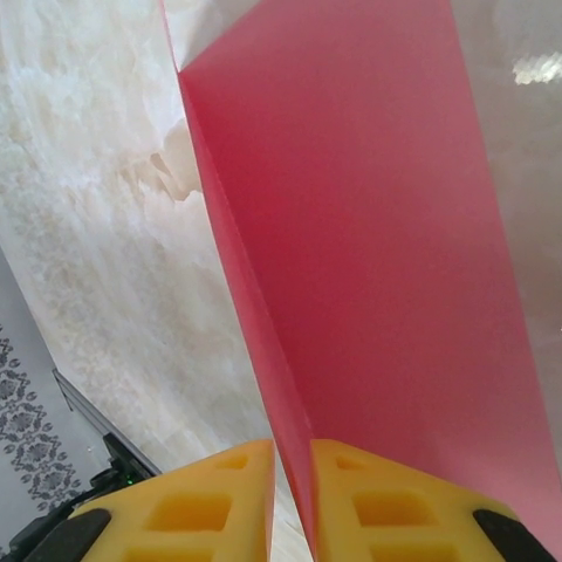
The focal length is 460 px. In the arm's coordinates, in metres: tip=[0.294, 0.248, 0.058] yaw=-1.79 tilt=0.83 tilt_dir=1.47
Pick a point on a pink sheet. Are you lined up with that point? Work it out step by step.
Pink sheet: at (333, 122)
Spot straight below the gripper: (428, 354)
Gap right in the image ≈ -0.035 m
Gap up in the image ≈ 0.054 m
Image right, in the arm's axes = (cos(yaw), sin(yaw)) = (cos(-1.79), sin(-1.79)) = (-0.217, -0.976)
Image up, in the arm's axes = (-sin(yaw), cos(yaw)) = (0.976, -0.217)
Move = gap right * image right + gap up * image up = -0.035 * (-0.217, -0.976) + 0.054 * (0.976, -0.217) = (0.060, 0.022) m
New position = tip + move = (0.294, 0.248) + (0.060, 0.022) = (0.354, 0.270) m
Distance to move = sqrt(0.060^2 + 0.022^2) = 0.064 m
Lined up (within 0.02 m)? 0.064 >= 0.02, so no
